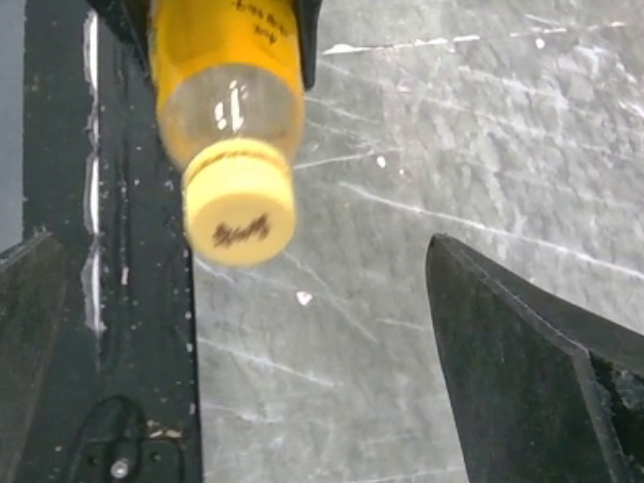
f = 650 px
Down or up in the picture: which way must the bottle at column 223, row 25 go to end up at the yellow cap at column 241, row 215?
down
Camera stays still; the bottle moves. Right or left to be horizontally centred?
right
